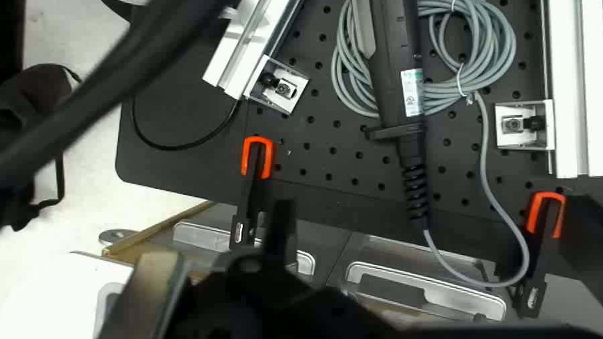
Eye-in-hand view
I'd like to know the distance between the spot at (325, 4) and the spot at (265, 95). Use meters. Return JSON.
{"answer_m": 0.100}
how far away is the spot at (356, 181) from the camera in this shot
Use meters. Return JSON.
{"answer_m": 0.460}
Can you see a black pegboard bench? Return JSON.
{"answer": true}
